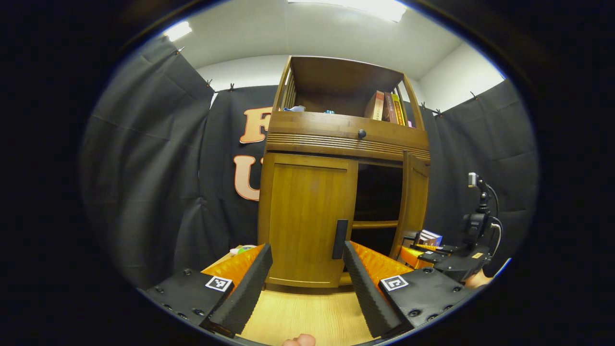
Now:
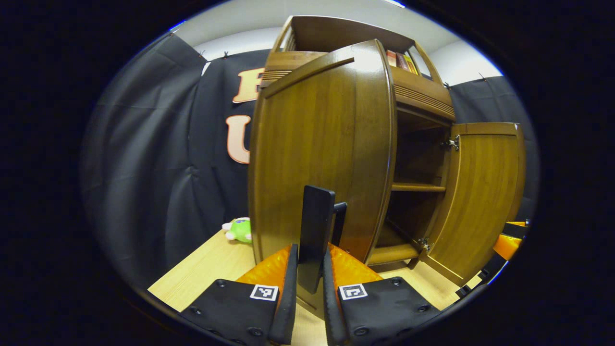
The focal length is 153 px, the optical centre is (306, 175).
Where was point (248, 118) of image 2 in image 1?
[253, 159]
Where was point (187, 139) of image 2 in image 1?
[198, 172]
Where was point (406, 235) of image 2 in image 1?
hidden
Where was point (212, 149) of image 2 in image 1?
[220, 183]
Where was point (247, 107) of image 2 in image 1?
[252, 148]
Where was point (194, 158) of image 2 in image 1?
[204, 190]
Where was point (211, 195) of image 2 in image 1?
[218, 224]
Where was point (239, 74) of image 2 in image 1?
[245, 112]
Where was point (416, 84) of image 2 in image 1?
[394, 136]
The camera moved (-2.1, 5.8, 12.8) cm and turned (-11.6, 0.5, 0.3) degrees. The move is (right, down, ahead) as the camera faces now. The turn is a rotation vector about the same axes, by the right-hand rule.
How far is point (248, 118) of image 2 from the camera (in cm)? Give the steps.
Same point in image 1: (253, 159)
Lens distortion: too large to triangulate
Depth ≈ 77.3 cm
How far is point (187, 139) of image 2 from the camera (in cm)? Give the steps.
Same point in image 1: (198, 172)
Lens distortion: too large to triangulate
Depth ≈ 70.2 cm
